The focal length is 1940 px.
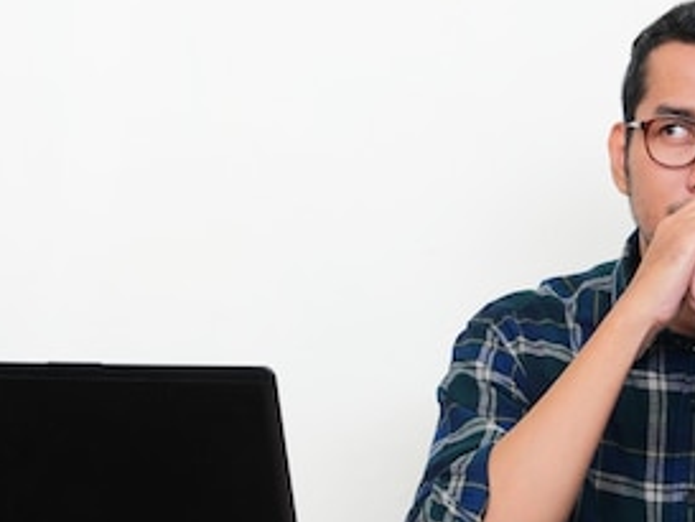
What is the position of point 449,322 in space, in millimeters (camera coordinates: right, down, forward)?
(151, 90, 2876)

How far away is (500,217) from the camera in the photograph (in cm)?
287

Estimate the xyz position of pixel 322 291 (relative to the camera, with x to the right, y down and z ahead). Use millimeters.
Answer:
(-38, 45, 2892)

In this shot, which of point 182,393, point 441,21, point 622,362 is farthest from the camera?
point 441,21

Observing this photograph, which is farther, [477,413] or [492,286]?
[492,286]

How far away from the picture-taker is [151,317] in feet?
9.54

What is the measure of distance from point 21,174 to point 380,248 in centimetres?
55

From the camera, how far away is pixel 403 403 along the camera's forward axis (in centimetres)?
288

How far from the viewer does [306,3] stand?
2887mm

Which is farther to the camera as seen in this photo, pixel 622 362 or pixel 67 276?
pixel 67 276

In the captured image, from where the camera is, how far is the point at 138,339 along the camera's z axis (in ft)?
9.54

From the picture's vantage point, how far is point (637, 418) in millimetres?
2220

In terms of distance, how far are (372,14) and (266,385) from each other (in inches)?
59.8

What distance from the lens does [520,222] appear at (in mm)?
2865

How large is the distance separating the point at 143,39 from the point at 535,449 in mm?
1201

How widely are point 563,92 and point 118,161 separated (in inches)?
26.4

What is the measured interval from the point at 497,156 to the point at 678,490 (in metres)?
0.81

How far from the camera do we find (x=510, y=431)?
2.02 m

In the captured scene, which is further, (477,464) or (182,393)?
(477,464)

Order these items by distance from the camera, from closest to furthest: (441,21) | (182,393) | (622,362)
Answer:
(182,393), (622,362), (441,21)

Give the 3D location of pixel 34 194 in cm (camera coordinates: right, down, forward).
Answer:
(-47, -10, 292)

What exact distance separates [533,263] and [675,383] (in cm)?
67

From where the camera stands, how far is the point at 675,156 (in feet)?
7.14
